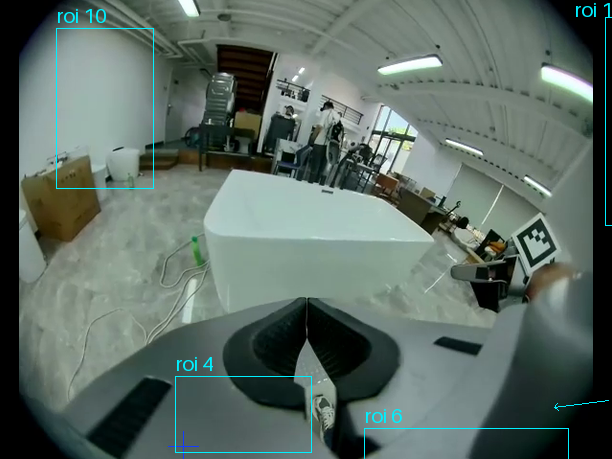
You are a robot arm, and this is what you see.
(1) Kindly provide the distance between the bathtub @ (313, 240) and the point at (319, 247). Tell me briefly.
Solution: It comes to 4.5 cm.
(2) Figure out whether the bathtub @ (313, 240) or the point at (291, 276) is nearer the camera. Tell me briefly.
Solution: The bathtub @ (313, 240) is the nearer one.
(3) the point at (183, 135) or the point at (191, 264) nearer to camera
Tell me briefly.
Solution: The point at (191, 264) is in front.
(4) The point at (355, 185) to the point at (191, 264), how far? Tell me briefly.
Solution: It's about 425.7 cm.
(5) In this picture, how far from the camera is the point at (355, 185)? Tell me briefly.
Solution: The point at (355, 185) sits about 407.0 cm away.
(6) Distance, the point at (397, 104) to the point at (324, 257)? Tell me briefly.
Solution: Approximately 477.7 cm.
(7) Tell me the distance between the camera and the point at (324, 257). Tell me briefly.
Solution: Estimated at 57.3 cm.
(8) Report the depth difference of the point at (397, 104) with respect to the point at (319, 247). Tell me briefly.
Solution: It's 225.1 cm deeper.
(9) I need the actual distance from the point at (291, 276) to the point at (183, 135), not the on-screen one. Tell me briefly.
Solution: Just about 532.4 cm.
